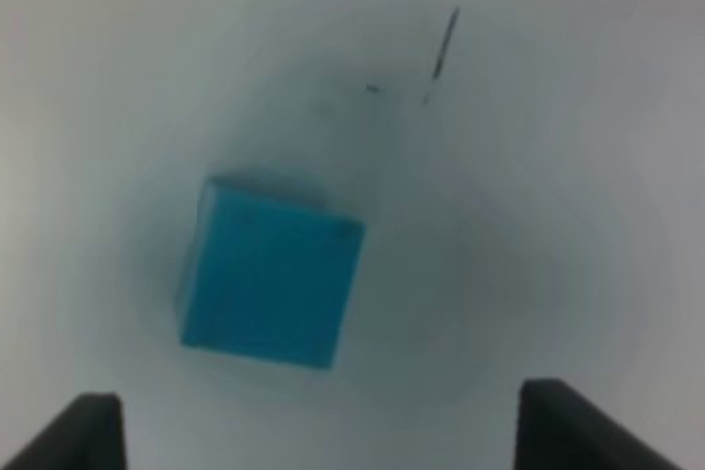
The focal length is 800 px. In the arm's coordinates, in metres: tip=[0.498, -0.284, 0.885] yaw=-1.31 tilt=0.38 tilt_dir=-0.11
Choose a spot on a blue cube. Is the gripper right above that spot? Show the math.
Blue cube: pixel (271, 273)
Going straight down, the gripper lands at: (239, 335)
Gap right in the image ≈ 0.008 m
Gap up in the image ≈ 0.014 m
Image right, in the arm's axes = (cos(yaw), sin(yaw)) = (cos(-1.31), sin(-1.31)) = (0.258, -0.966)
Image up, in the arm's axes = (-sin(yaw), cos(yaw)) = (0.966, 0.258)
Move = gap right × image right + gap up × image up = 0.008 × (0.258, -0.966) + 0.014 × (0.966, 0.258) = (0.016, -0.004) m
Target = tip + move = (0.498, -0.284) + (0.016, -0.004) = (0.514, -0.288) m
Length of the move = √(0.016² + (-0.004)²) = 0.016 m
Lined up (within 0.02 m)? 0.016 < 0.02, so yes
